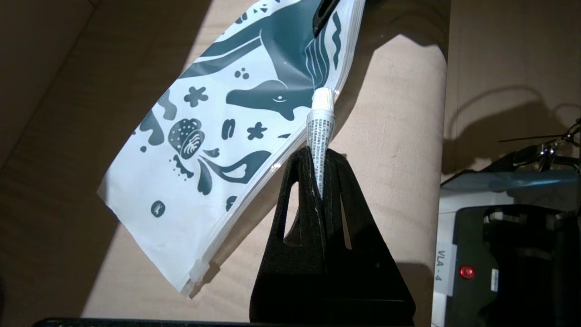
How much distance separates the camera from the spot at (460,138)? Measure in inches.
35.4 inches
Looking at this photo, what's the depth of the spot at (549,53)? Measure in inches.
37.2 inches
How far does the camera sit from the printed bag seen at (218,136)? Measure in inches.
7.4 inches
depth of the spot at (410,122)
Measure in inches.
7.8 inches
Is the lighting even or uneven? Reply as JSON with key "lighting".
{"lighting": "uneven"}
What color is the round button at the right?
Red
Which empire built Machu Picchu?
The Inca Empire built Machu Picchu.
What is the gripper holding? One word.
Tube
